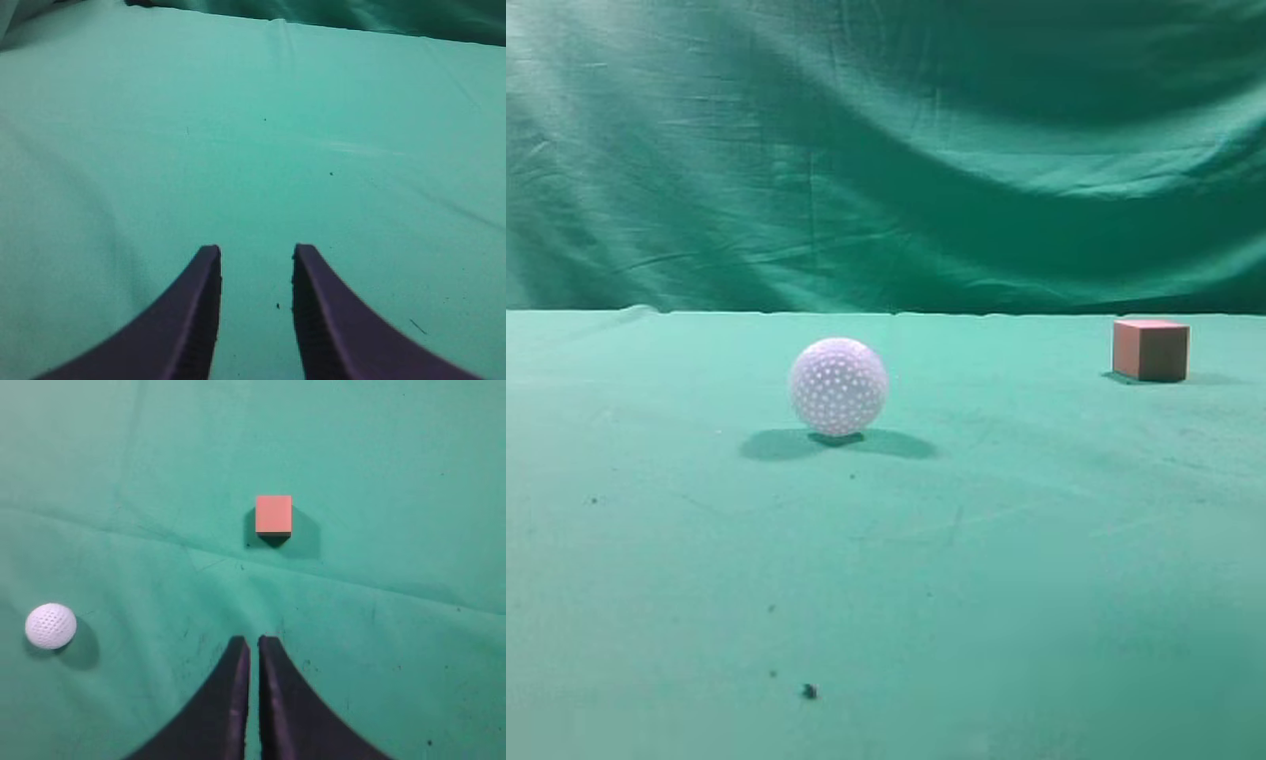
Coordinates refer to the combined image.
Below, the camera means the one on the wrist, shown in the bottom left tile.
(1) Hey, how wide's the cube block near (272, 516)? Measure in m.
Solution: 0.032 m
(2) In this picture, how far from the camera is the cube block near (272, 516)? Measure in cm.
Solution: 34.0 cm
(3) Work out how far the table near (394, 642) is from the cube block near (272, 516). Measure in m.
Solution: 0.157 m
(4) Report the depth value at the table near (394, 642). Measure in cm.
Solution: 35.0 cm
